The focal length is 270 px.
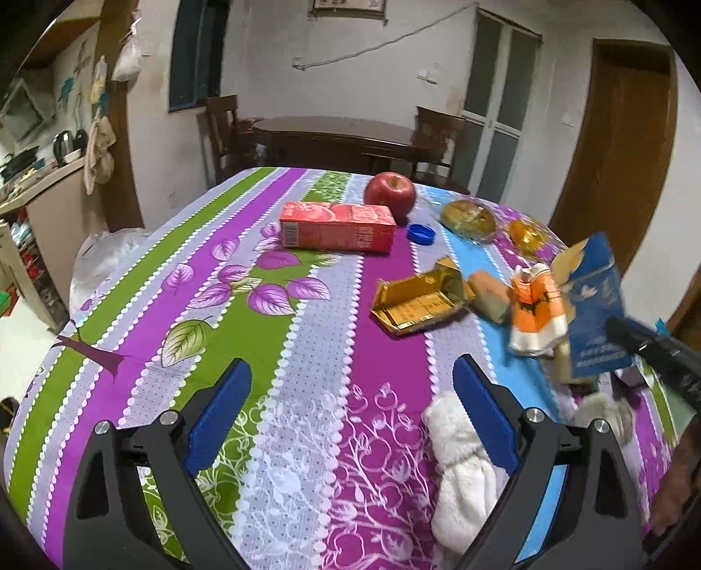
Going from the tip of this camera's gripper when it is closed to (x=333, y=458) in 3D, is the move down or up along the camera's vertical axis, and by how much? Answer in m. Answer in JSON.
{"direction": "down", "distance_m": 0.065}

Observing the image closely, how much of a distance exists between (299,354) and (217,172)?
193.0 centimetres

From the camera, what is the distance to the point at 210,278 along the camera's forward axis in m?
0.249

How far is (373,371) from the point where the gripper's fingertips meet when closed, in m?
0.067

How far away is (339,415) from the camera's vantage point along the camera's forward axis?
160 millimetres

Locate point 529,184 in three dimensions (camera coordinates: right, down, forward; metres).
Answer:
(1.672, -1.004, 2.021)

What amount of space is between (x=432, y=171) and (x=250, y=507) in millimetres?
2439

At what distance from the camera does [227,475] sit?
116 millimetres

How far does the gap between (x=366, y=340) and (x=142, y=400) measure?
0.600 feet

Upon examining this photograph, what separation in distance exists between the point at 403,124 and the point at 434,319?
87.17 inches

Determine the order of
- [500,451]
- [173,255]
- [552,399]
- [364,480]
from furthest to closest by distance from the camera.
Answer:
[173,255] > [552,399] > [364,480] > [500,451]

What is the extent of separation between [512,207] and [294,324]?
2.723 meters

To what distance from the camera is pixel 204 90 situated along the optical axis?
1.417m

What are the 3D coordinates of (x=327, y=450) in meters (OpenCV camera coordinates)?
(-0.015, 0.096, 0.141)

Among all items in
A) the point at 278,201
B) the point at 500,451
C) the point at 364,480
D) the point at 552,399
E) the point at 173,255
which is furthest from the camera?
the point at 278,201

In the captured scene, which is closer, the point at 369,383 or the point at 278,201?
the point at 369,383

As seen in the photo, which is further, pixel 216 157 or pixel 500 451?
pixel 216 157

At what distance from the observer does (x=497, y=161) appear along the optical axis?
2.055m

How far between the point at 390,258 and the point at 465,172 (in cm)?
238.1

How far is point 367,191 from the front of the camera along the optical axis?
0.374m

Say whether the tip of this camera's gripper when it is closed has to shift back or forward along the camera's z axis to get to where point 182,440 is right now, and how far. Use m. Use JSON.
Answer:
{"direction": "back", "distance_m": 0.074}

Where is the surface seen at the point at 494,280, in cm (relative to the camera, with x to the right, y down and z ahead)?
(14.3, -1.0, 24.7)

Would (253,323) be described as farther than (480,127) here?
No

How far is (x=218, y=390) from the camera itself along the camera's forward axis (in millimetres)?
82

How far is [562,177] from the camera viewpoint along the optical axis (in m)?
1.517

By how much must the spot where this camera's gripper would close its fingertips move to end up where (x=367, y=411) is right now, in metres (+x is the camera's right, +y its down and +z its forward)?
(0.010, 0.045, 0.034)

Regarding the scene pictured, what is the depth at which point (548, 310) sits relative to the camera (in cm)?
20.3
